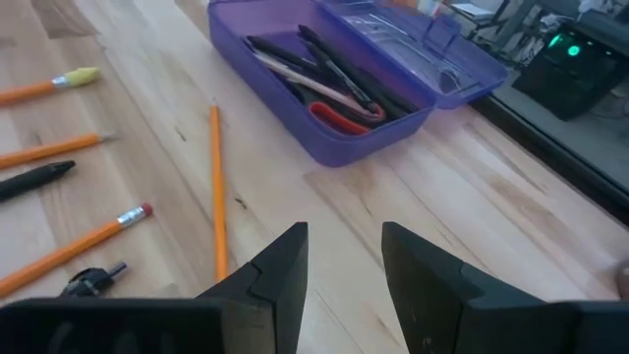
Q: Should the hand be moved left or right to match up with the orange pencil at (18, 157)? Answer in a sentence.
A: To grasp the orange pencil at (18, 157), the jaws have to slide left.
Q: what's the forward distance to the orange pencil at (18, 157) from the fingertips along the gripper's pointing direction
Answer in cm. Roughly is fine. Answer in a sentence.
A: Moving straight along its axis, the tool tip reaches the level of the orange pencil at (18, 157) after 9 cm.
